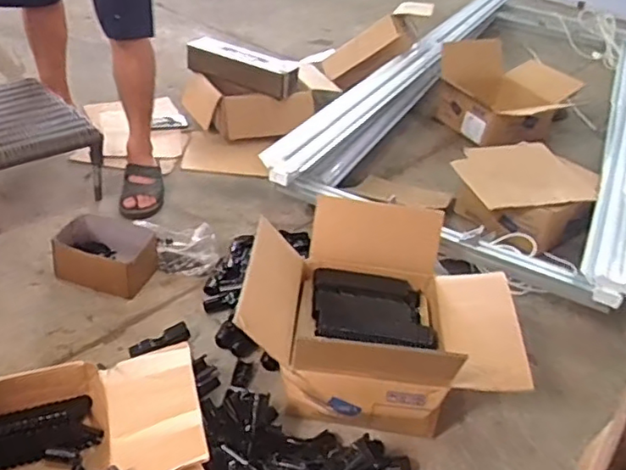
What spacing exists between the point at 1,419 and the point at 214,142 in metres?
1.12

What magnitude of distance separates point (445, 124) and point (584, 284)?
3.309ft

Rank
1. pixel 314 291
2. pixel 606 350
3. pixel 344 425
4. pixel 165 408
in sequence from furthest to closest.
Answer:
pixel 606 350 → pixel 314 291 → pixel 344 425 → pixel 165 408

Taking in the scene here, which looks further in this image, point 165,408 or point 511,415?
point 511,415

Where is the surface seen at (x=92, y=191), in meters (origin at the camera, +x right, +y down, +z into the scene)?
(-0.575, -0.114, 1.549)

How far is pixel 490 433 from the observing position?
1.13 meters

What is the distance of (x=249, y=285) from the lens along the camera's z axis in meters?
1.03

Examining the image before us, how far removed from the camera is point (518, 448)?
110.9 cm

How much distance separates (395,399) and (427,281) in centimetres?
29.9

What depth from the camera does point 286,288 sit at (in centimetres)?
113.4

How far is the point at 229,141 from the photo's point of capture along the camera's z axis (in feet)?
6.16

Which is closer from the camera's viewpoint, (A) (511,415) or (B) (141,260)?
(A) (511,415)

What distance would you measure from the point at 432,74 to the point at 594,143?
584mm

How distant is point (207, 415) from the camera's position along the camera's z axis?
1.00m

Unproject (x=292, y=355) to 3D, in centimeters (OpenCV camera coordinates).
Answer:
(-3.5, 20.6, 103.3)

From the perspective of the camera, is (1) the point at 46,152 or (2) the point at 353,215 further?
(1) the point at 46,152

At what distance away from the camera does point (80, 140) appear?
4.640 ft

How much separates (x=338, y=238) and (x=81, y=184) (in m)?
0.75

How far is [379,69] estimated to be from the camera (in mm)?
2060

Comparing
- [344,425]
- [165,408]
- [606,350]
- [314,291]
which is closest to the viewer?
[165,408]

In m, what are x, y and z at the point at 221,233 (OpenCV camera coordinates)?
(-0.234, -0.003, 1.533)

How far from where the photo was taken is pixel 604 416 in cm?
117.3

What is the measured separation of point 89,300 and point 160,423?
493 millimetres
